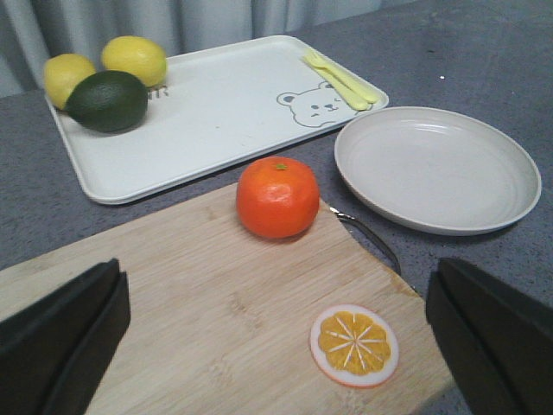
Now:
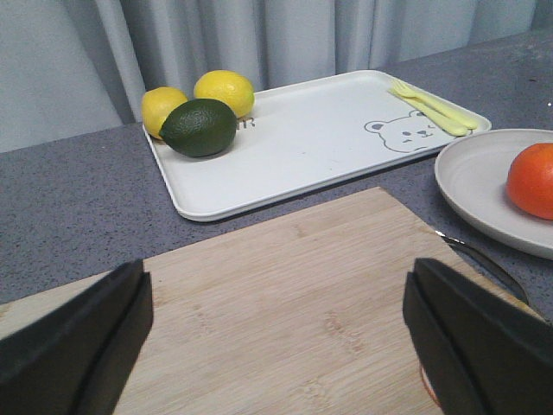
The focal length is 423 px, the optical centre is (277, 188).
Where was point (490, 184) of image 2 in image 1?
[383, 161]
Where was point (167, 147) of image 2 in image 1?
[73, 121]
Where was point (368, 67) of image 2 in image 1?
[284, 30]
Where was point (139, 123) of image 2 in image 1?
[42, 90]
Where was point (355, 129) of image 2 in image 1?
[268, 101]
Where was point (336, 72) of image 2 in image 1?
[253, 35]
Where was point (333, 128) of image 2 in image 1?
[247, 100]
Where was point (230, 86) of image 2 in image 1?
[140, 54]
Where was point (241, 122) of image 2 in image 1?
[154, 91]
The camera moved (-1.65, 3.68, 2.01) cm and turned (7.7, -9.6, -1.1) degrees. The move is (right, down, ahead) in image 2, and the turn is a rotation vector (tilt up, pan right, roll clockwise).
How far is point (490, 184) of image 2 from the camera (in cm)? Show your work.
In image 1: (383, 161)
Lens distortion: small
Corrected for the turn = (383, 161) rotated by (-7.7, 9.6, 1.1) degrees = (463, 221)
Disparity in y = 221 - 184 = 37 px
Pixels from centre = 221 - 188 = 33 px
Depth = (focal length · move down - pixels from centre · move ahead) / disparity = (423 · 3.68 - 33 · 2.01) / 37 = (1556.64 - 66.33) / 37 = 1490.31 / 37 = 40.3 cm
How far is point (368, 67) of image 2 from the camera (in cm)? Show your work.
In image 1: (284, 30)
Lens distortion: small
Corrected for the turn = (284, 30) rotated by (-7.7, 9.6, 1.1) degrees = (357, 91)
Disparity in y = 91 - 67 = 24 px
Pixels from centre = 91 - 188 = -97 px
Depth = (focal length · move down - pixels from centre · move ahead) / disparity = (423 · 3.68 - (-97) · 2.01) / 24 = (1556.64 - (-194.97)) / 24 = 1751.61 / 24 = 73.0 cm
